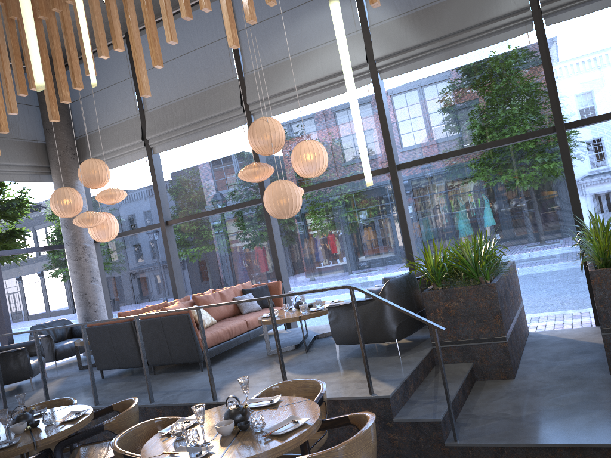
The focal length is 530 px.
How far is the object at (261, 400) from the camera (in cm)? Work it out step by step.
Edge pixels: (242, 404), (280, 399)
Real size ≈ 26.2 cm
Apparent size = sqrt((280 - 242)^2 + (404 - 399)^2) = 38 px
Distance = focal length * real size / apparent size = 530 * 26.2 / 38 = 365.4 cm
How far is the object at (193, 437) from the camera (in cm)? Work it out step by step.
Edge pixels: (192, 428), (192, 446)
Real size ≈ 10.8 cm
Apparent size = 446 - 428 = 18 px
Distance = focal length * real size / apparent size = 530 * 10.8 / 18 = 318.0 cm
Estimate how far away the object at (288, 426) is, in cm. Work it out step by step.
Edge pixels: (262, 431), (309, 417)
Real size ≈ 27.4 cm
Apparent size = sqrt((309 - 262)^2 + (431 - 417)^2) = 49 px
Distance = focal length * real size / apparent size = 530 * 27.4 / 49 = 296.4 cm
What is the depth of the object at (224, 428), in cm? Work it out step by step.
Edge pixels: (215, 426), (234, 426)
Real size ≈ 11.5 cm
Apparent size = 234 - 215 = 19 px
Distance = focal length * real size / apparent size = 530 * 11.5 / 19 = 320.8 cm
